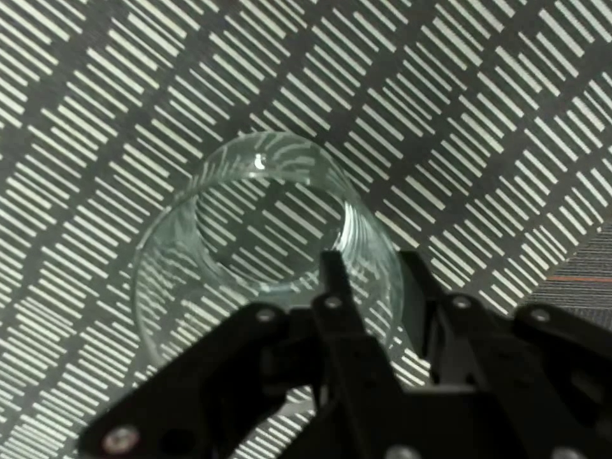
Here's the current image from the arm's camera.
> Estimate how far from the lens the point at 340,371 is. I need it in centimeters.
9.2 cm
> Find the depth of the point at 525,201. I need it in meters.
0.233 m
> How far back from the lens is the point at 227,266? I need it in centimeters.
23.2 cm
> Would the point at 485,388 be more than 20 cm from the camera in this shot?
nope
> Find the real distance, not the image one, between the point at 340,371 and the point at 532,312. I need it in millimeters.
62 mm
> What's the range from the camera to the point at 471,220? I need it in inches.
9.2 in
